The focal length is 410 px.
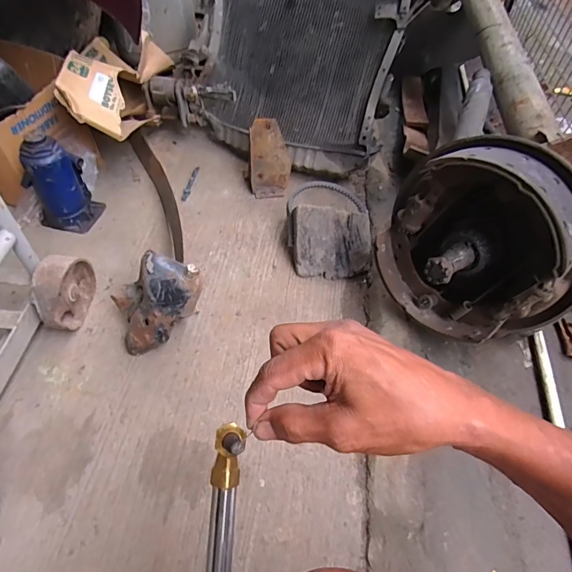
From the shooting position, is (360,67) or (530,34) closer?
(360,67)

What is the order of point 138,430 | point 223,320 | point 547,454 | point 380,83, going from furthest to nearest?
point 380,83 → point 223,320 → point 138,430 → point 547,454

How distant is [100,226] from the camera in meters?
1.017

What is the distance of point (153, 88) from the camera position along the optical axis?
1153 mm

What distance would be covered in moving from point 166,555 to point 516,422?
21.79 inches

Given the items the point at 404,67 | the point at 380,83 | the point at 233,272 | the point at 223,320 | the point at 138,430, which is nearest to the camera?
the point at 138,430

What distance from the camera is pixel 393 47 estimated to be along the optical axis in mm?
1143

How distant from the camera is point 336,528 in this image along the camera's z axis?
2.014 feet

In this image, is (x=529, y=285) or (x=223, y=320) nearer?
(x=529, y=285)

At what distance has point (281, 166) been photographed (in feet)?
3.671

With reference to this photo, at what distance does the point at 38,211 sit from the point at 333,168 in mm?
770

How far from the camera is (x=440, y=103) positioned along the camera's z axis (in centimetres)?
131.6

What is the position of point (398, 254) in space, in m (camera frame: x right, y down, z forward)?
(0.227, -0.062, 0.818)

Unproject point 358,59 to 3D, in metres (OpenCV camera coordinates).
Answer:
(0.205, -0.643, 1.158)

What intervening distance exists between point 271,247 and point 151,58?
0.672 metres

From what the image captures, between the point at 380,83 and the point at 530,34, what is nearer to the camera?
the point at 380,83

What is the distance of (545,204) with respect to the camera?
561 millimetres

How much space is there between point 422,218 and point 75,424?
713 millimetres

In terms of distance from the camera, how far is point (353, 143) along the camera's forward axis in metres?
1.093

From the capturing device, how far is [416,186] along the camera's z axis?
775 mm

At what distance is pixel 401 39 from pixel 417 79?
18.21 inches

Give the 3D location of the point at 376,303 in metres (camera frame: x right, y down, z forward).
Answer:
(0.197, 0.038, 0.886)

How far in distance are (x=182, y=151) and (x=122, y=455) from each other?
0.919 meters
